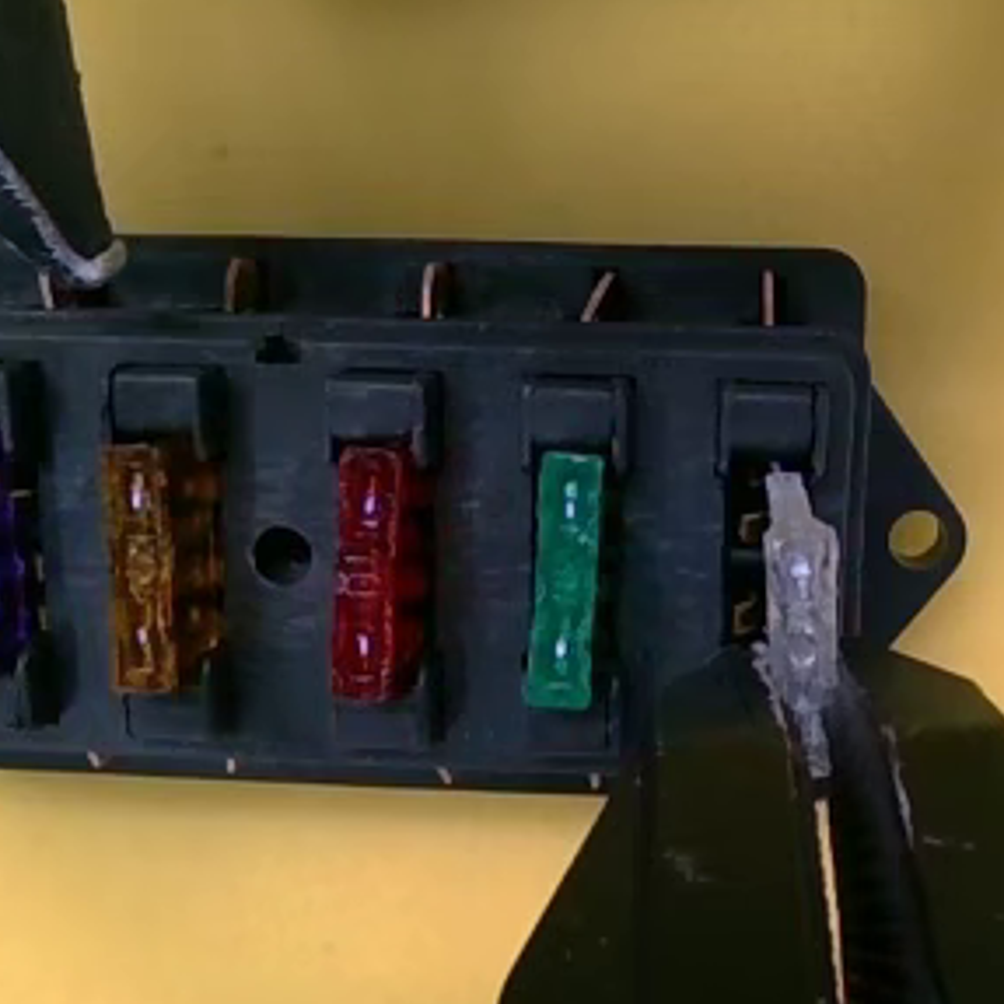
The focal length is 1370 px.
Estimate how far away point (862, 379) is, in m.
0.111
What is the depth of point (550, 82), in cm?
12.8
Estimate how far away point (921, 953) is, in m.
0.066
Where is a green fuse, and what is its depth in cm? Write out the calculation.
Location: (564, 585)
Endpoints: (557, 707), (573, 452)
Span in the image = √((573 - 557)² + (707 - 452)²) = 256 px
True span ≈ 2.1 cm
Distance from the camera = focal length × true span / span in the image = 1370 × 2.1 / 256 = 11.2 cm
